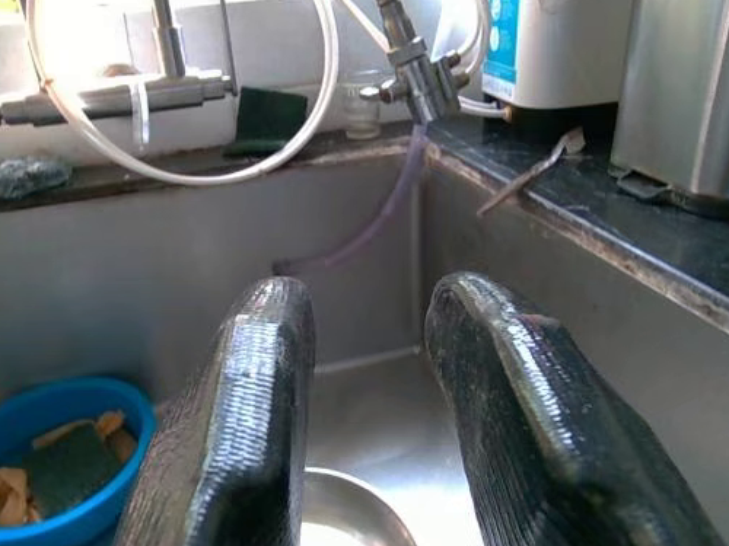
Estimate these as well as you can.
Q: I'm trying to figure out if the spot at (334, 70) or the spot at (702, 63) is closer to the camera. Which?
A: the spot at (702, 63)
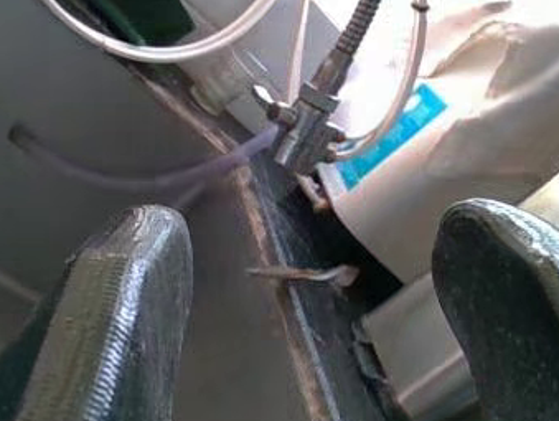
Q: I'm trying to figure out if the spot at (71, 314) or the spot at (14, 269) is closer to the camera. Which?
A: the spot at (71, 314)
